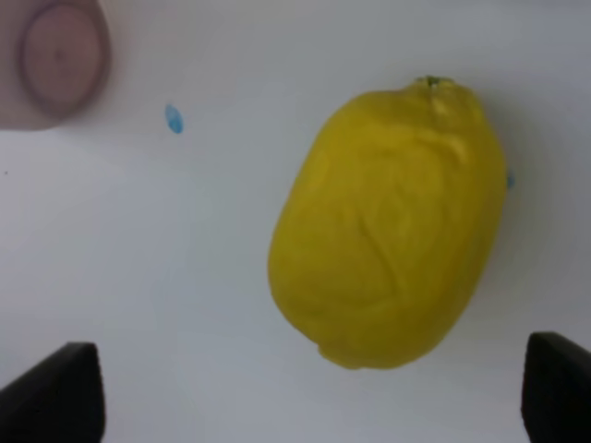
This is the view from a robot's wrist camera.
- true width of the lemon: 6 centimeters
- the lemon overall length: 9 centimeters
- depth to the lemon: 15 centimeters
